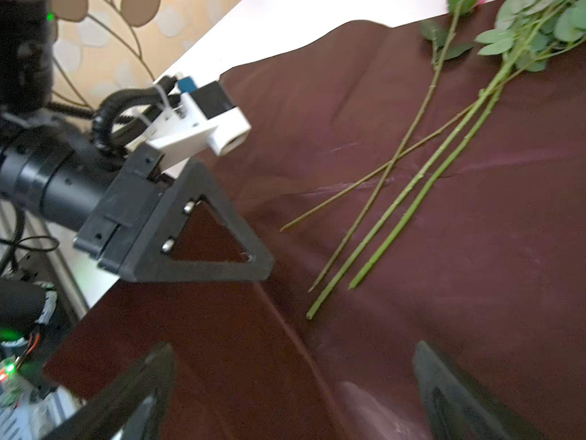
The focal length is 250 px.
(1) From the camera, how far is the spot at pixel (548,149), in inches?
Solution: About 9.7 inches from the camera.
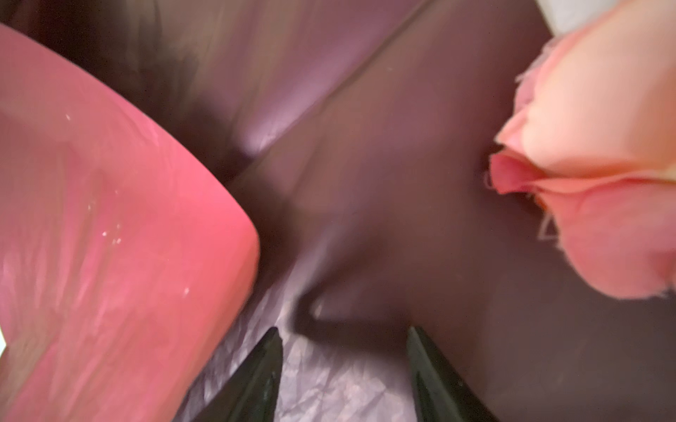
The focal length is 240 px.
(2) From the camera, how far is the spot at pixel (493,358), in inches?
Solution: About 3.5 inches from the camera.
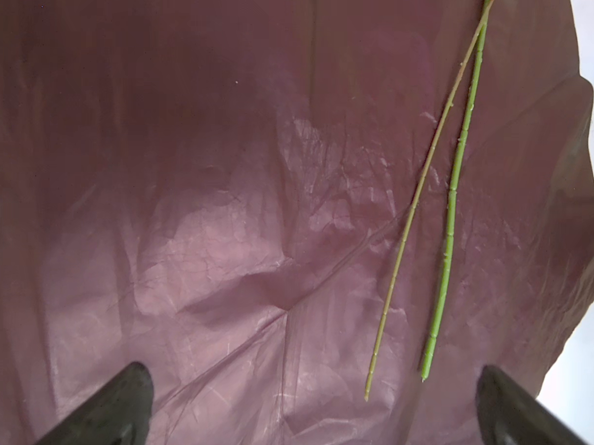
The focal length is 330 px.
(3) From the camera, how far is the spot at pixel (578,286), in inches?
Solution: About 14.9 inches from the camera.
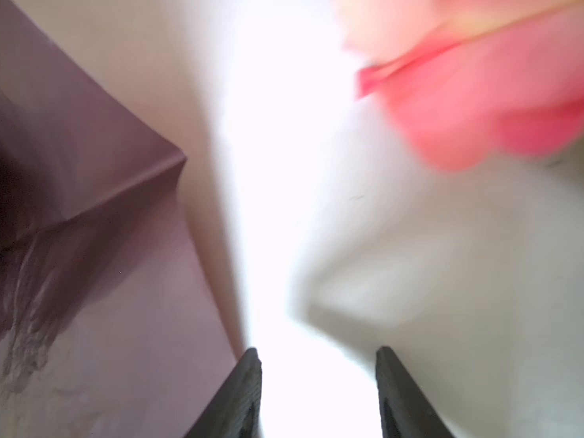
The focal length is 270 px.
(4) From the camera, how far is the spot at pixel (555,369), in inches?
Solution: About 2.8 inches from the camera.
